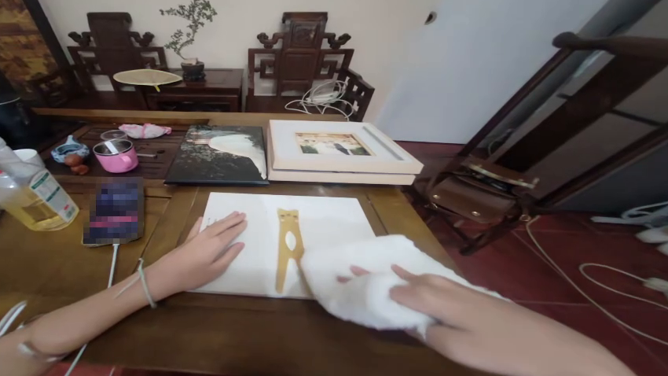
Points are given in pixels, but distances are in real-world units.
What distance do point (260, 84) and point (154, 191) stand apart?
1246mm

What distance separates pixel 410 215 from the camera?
1.641 ft

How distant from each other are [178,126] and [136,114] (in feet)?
1.25

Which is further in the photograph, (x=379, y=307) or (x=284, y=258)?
(x=284, y=258)

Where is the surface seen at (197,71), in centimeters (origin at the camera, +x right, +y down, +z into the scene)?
(-59.8, -72.0, 98.6)

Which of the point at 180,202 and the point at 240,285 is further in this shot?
the point at 180,202

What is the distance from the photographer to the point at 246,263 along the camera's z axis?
12.72 inches

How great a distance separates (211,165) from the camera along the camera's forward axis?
0.46 metres

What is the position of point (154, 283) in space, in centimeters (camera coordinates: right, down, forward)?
(-17.7, 13.5, 22.8)

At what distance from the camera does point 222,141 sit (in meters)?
0.54

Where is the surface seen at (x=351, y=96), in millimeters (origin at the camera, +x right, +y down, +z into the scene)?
(90, -615, 1346)

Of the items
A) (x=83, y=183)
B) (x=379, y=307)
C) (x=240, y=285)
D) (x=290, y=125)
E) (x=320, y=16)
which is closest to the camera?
(x=379, y=307)

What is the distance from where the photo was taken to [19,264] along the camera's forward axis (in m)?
0.23

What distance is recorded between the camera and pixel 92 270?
0.847 ft

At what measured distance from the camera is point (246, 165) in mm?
483

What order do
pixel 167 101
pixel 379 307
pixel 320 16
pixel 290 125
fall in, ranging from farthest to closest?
pixel 320 16 → pixel 167 101 → pixel 290 125 → pixel 379 307

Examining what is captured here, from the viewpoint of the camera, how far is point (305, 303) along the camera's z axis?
0.32m

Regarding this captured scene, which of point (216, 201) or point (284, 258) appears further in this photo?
point (216, 201)

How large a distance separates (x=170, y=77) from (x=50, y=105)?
686 millimetres

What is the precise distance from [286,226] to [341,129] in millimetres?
390

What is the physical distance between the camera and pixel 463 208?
105.7 centimetres

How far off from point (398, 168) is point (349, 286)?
0.32m

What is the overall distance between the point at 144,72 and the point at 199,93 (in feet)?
0.91
